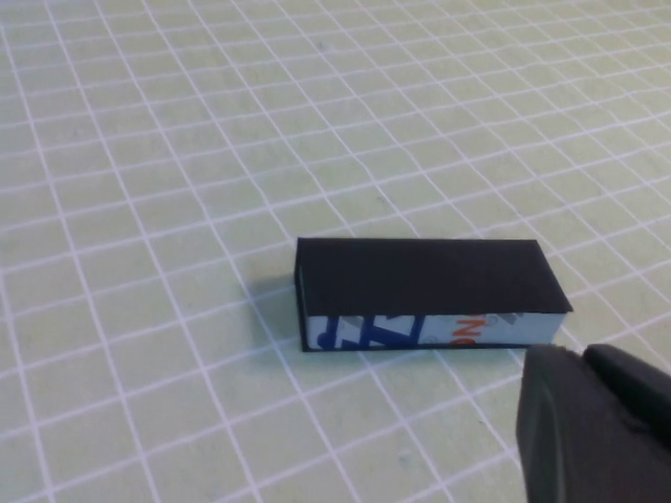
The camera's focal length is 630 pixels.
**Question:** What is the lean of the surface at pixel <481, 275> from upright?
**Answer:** 83°

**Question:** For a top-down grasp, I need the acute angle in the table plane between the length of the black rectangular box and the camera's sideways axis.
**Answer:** 5°

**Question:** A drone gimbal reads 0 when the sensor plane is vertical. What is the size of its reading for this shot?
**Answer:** 47°

